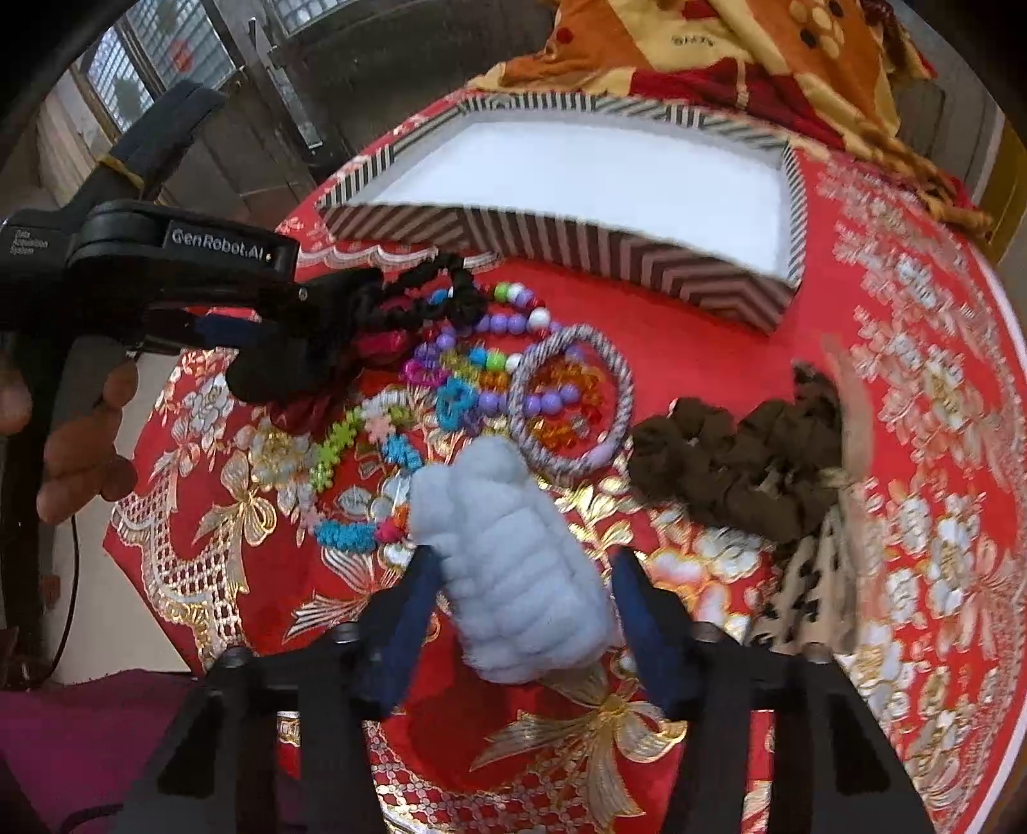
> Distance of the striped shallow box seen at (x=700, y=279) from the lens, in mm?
158 millimetres or so.
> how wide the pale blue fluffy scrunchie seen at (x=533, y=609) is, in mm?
Around 44 millimetres across.
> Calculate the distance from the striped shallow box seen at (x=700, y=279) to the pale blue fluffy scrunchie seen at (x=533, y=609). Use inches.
Roughly 6.2 inches.
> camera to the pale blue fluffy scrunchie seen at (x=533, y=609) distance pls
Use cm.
About 10.2 centimetres.
